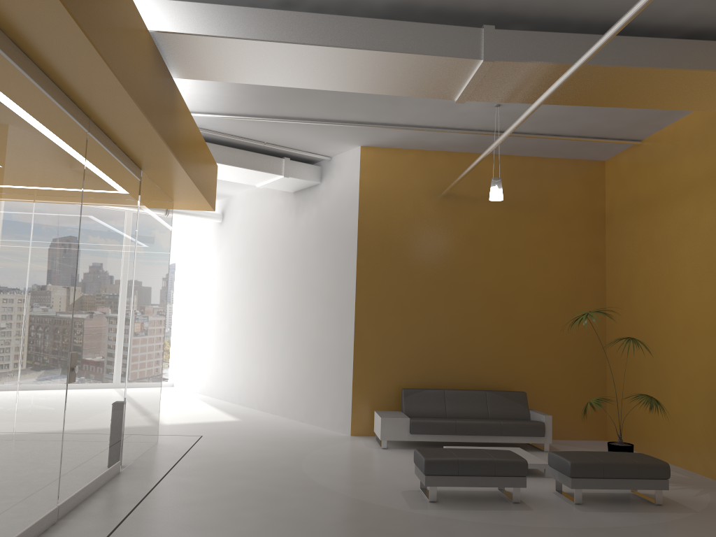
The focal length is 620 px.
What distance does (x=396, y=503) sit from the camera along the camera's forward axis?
5736mm

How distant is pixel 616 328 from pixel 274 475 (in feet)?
19.1

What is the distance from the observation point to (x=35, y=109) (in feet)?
13.8

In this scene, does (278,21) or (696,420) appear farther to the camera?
(696,420)

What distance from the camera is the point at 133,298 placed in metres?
6.81

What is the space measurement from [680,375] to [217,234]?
10.1 m

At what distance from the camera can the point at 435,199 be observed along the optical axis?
986 centimetres

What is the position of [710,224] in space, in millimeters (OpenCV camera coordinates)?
(4242, -535, 7472)

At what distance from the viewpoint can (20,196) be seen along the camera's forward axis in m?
4.05

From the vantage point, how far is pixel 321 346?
33.7ft

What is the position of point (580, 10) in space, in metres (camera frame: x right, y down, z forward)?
(1.99, -2.31, 5.56)

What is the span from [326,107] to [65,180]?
4.12 m

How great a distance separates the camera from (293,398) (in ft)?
35.7

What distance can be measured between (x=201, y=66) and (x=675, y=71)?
4.44 meters

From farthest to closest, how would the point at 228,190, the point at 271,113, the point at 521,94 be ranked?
the point at 228,190 > the point at 271,113 > the point at 521,94

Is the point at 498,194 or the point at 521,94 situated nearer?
the point at 521,94

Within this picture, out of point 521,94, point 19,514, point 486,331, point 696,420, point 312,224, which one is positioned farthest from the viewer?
point 312,224

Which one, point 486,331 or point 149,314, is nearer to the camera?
point 149,314

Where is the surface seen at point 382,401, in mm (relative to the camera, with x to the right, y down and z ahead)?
(379, 2024, 9474)

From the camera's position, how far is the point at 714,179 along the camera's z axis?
7428mm

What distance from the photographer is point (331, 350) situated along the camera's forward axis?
10020 millimetres

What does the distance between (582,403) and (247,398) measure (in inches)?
248

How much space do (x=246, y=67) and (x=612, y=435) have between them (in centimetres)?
764
